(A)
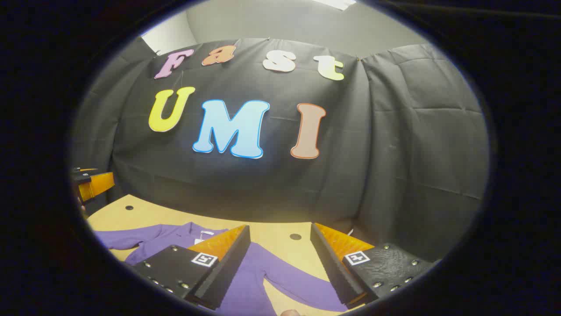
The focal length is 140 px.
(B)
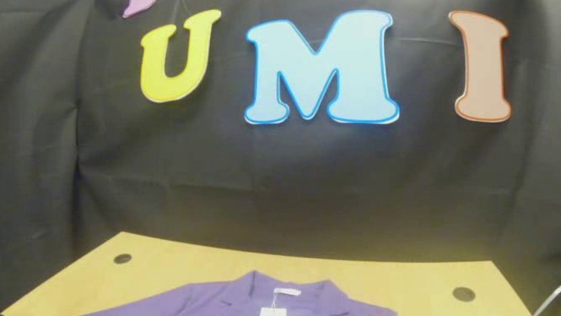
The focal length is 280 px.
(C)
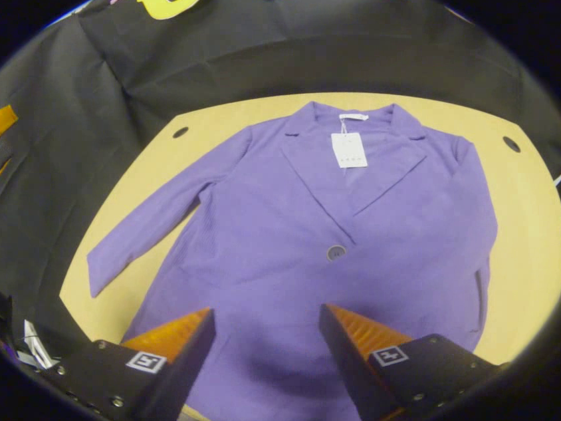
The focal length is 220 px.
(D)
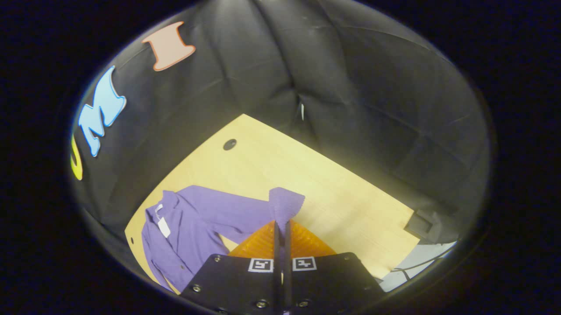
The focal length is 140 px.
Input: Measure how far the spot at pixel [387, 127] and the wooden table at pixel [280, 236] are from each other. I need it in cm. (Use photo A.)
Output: 83.2
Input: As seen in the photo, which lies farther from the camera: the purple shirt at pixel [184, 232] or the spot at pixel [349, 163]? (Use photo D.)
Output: spot at pixel [349, 163]
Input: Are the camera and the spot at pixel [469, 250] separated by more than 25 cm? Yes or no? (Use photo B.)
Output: Yes
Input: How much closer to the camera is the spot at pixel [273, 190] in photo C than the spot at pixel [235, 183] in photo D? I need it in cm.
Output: 6.7
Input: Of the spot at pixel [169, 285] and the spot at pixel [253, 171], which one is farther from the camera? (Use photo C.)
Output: spot at pixel [253, 171]
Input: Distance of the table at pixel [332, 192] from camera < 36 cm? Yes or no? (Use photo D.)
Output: Yes
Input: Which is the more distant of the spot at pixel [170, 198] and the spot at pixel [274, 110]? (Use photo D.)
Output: spot at pixel [274, 110]
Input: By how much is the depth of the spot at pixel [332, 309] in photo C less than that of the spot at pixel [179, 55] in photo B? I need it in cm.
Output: 55.6
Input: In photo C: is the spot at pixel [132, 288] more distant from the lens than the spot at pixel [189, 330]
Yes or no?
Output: Yes
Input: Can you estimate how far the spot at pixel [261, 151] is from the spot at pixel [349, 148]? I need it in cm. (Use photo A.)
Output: 45.0
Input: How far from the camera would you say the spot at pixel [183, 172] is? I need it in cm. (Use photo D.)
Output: 43.4
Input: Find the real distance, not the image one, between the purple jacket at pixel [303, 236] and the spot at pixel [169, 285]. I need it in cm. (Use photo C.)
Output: 17.1
